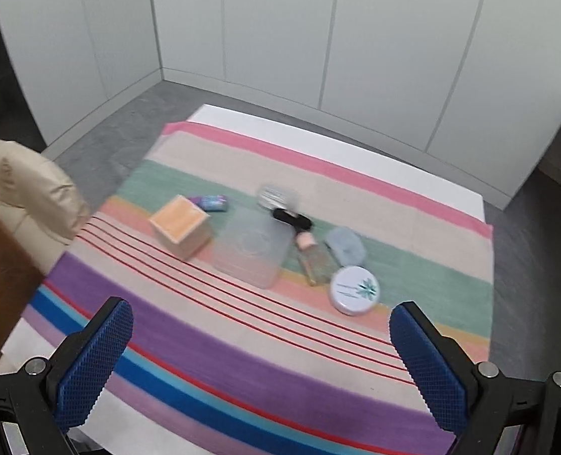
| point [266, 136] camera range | 19 in. |
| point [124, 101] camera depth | 51 in. |
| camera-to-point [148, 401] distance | 10 in. |
